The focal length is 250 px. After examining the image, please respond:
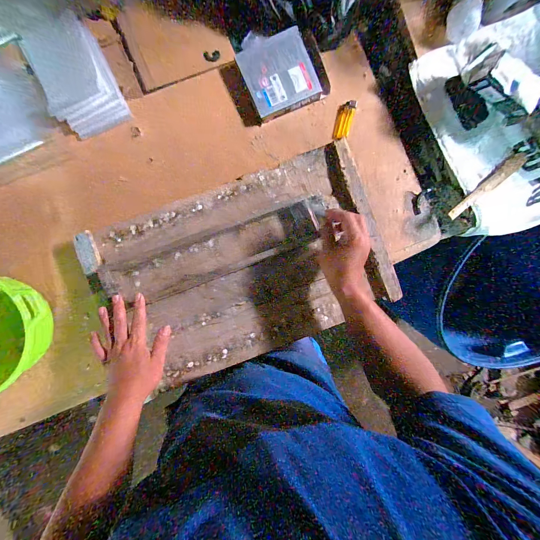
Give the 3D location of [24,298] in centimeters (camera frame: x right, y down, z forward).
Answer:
(-40.8, 4.7, 41.6)

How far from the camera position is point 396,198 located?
55.1cm

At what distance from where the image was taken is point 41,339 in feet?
1.440

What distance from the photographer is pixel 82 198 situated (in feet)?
1.677

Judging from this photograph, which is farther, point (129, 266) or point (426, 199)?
point (426, 199)

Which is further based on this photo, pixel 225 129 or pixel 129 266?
pixel 225 129

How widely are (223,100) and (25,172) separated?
1.388 feet

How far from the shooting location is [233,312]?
1.660 feet

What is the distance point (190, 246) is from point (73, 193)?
10.58 inches

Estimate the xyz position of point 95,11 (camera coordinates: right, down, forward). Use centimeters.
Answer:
(-35.9, -53.1, 51.2)

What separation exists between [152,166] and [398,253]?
1.829 ft

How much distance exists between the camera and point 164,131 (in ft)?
1.715

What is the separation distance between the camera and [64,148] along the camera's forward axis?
1.645ft

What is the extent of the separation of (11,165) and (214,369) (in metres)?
0.567

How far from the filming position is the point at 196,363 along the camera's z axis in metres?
0.490

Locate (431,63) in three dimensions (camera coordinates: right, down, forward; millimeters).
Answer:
(325, -415, 503)

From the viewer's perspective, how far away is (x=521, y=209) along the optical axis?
564mm

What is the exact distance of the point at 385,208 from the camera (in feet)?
1.839

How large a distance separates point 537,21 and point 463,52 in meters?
0.151

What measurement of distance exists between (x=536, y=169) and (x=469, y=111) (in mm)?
195
